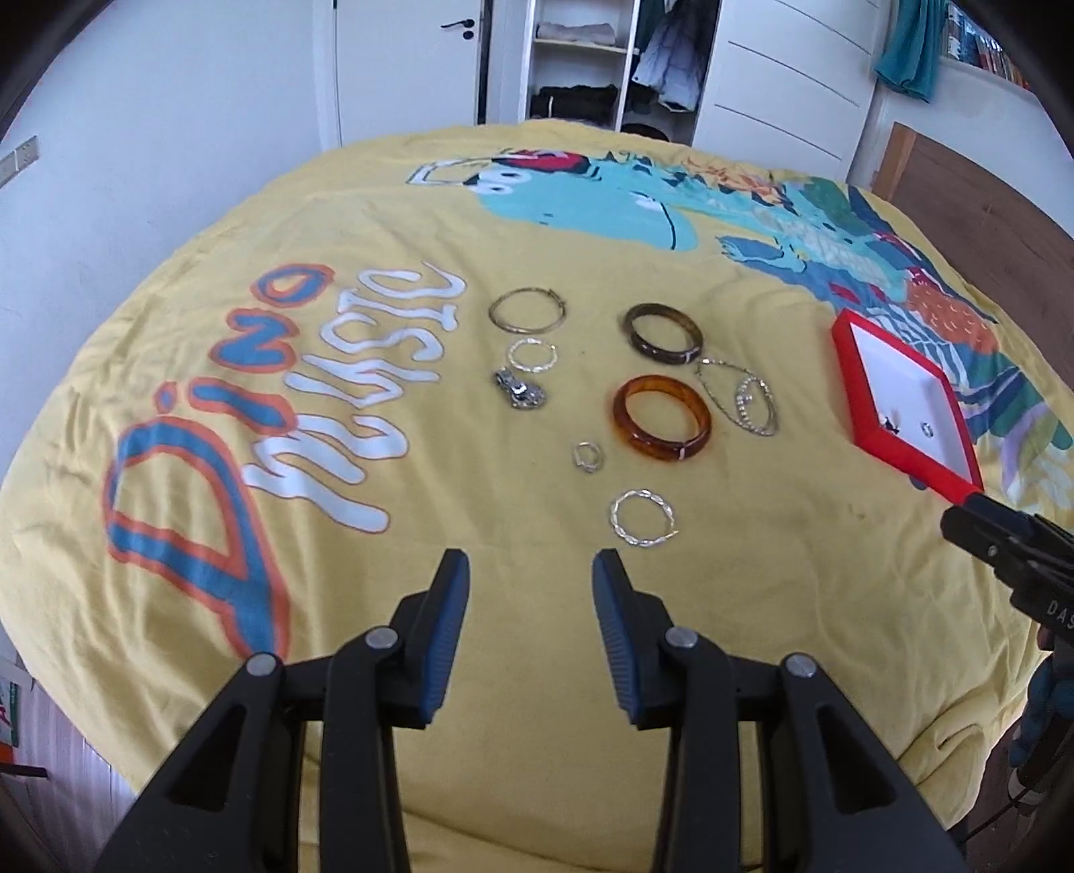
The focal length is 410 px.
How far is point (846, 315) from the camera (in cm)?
36.4
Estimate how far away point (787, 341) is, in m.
0.370
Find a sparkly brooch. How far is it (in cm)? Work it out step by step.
Pixel: (518, 393)
Edge pixels: (492, 376), (542, 405)
Apparent size = sqrt((542 - 492)^2 + (405 - 376)^2) = 58 px
True size: about 4.4 cm
Depth = focal length * true size / apparent size = 410 * 4.4 / 58 = 31.1 cm
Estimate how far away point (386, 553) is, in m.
0.207
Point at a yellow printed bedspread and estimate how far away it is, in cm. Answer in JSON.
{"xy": [738, 604], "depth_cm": 20.7}
